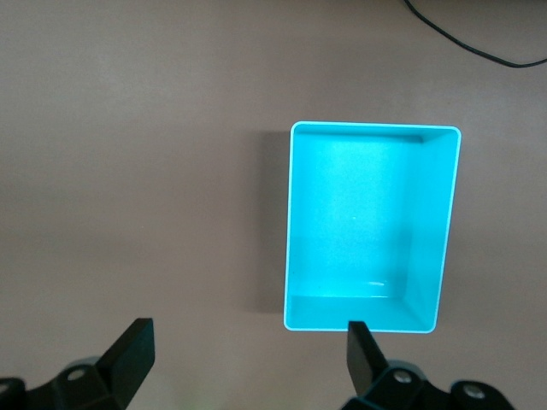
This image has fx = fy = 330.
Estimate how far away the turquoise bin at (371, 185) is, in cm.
52.0
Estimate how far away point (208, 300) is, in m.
0.609
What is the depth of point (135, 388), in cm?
13.1
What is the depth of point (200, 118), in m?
0.550
